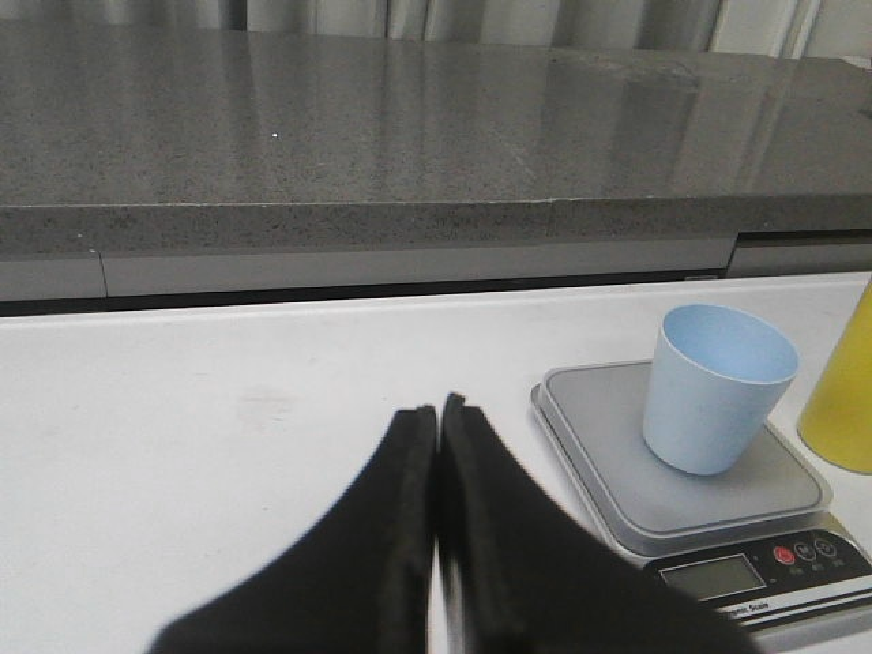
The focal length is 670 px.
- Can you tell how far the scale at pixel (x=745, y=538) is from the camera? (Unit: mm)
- 385 mm
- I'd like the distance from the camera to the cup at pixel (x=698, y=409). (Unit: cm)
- 37 cm
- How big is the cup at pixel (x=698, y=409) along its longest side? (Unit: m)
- 0.10 m
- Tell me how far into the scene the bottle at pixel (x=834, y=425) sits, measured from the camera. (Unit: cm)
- 46 cm
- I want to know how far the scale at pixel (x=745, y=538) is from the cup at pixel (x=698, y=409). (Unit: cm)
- 8 cm
